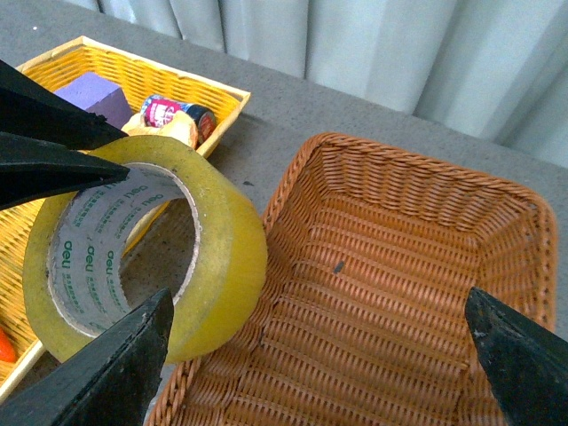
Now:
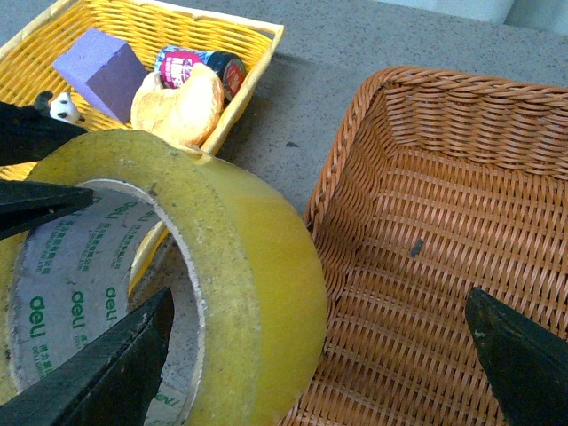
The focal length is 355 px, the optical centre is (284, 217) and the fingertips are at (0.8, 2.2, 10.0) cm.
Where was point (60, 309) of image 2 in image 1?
[80, 254]
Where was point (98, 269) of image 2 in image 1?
[106, 234]
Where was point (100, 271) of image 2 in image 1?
[107, 236]
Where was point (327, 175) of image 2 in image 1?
[274, 203]
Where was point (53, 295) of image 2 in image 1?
[78, 244]
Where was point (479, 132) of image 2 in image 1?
[388, 186]
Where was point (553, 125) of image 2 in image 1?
[435, 185]
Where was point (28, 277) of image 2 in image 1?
[68, 225]
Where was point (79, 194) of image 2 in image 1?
[122, 170]
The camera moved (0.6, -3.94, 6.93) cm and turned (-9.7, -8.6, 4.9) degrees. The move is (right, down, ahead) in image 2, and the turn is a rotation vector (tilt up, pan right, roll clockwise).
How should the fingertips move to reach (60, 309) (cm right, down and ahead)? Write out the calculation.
Match in image 1: (80, 254)
Lens distortion: small
Without the rotation = (80, 254) rotated by (9.7, 8.6, -4.9) degrees = (148, 207)
Parallax in y = 207 - 309 = -102 px
Pixels from centre = 207 - 217 = -10 px
Depth = (focal length * move down - pixels from centre * move ahead) / parallax = (355 * (-3.94) - (-10) * 6.93) / (-102) = (-1398.7 - (-69.3)) / (-102) = -1329.4 / (-102) = 13.0 cm
Right of the camera = (x - centre x) * depth / focal length = (60 - 284) * 13.0 / 355 = -8.2 cm
Down from the camera = (y - centre y) * depth / focal length = (309 - 217) * 13.0 / 355 = 3.4 cm
From the fingertips = (right, down, depth) - fingertips = (-8.2, 3.4, 13.0) - (0.8, 2.2, 10.0) = (-9.0, 1.2, 3.0) cm
Between the fingers? no
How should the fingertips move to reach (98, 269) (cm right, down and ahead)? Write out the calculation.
Match in image 1: (106, 234)
Lens distortion: small
Without the rotation = (106, 234) rotated by (9.7, 8.6, -4.9) degrees = (168, 187)
Parallax in y = 187 - 269 = -82 px
Pixels from centre = 187 - 217 = -30 px
Depth = (focal length * move down - pixels from centre * move ahead) / parallax = (355 * (-3.94) - (-30) * 6.93) / (-82) = (-1398.7 - (-207.9)) / (-82) = -1190.8 / (-82) = 14.5 cm
Right of the camera = (x - centre x) * depth / focal length = (98 - 284) * 14.5 / 355 = -7.6 cm
Down from the camera = (y - centre y) * depth / focal length = (269 - 217) * 14.5 / 355 = 2.1 cm
From the fingertips = (right, down, depth) - fingertips = (-7.6, 2.1, 14.5) - (0.8, 2.2, 10.0) = (-8.4, -0.1, 4.5) cm
Between the fingers? no
